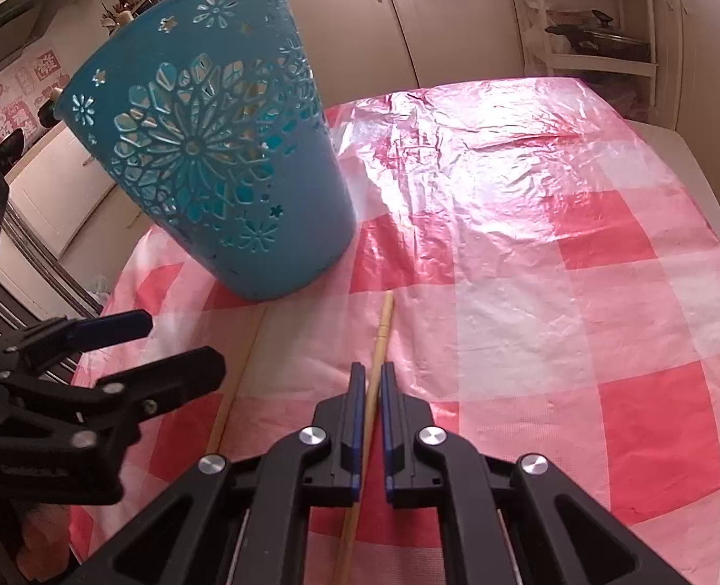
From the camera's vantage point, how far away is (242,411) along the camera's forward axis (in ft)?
0.48

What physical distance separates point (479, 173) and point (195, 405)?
0.23 meters

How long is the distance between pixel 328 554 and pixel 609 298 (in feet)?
0.52

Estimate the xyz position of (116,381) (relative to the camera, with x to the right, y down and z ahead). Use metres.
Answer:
(-0.075, 0.027, 0.076)

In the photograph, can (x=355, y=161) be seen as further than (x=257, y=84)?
Yes

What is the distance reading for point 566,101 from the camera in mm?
220

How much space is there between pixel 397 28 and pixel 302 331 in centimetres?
105.4

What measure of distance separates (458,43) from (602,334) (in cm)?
106.5

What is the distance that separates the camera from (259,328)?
6.94 inches

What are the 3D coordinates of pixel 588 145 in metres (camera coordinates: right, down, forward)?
(0.166, -0.109, 0.176)

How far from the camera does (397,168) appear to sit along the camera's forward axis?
8.90 inches

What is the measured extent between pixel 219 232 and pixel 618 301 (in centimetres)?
18.8

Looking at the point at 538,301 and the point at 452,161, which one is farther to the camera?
the point at 452,161

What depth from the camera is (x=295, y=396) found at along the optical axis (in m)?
0.14

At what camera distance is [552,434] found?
0.09m

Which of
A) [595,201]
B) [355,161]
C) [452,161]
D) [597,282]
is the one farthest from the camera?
[355,161]

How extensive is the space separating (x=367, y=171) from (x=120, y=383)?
0.22 m

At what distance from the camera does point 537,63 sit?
0.66 meters

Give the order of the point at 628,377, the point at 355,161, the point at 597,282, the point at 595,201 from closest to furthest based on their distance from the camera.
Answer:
the point at 628,377 → the point at 597,282 → the point at 595,201 → the point at 355,161

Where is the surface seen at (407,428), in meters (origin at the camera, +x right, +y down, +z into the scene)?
(0.013, 0.037, 0.082)

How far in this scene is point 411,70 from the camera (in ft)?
2.91

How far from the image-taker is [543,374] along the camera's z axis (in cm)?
10.9
